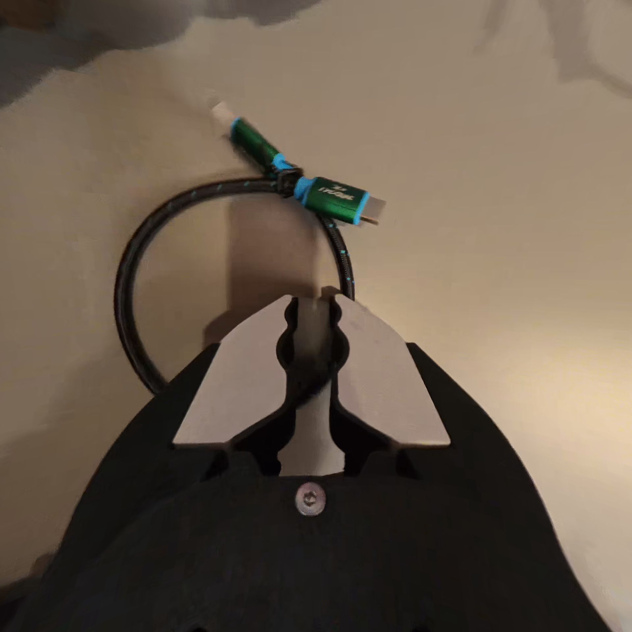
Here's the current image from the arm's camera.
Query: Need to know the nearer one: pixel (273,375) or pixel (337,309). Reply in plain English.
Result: The nearer one is pixel (273,375).
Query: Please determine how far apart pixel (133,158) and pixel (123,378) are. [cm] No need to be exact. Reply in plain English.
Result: The distance is about 12 cm.
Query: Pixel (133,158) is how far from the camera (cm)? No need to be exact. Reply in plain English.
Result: Somewhere near 14 cm.
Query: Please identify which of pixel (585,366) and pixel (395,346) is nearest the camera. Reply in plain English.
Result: It looks like pixel (395,346) is nearer.
